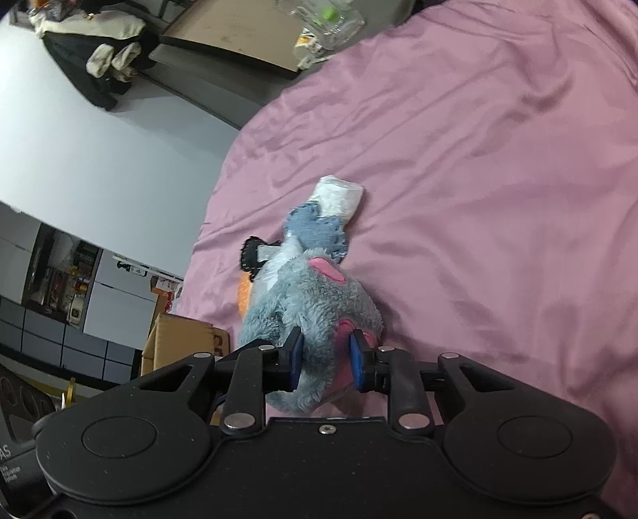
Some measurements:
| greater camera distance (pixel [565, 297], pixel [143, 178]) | Pixel [143, 178] |
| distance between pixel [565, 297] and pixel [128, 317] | 275.3 centimetres |
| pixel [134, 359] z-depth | 250.8 centimetres |
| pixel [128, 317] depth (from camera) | 211.9 centimetres |
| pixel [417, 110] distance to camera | 22.0 centimetres |
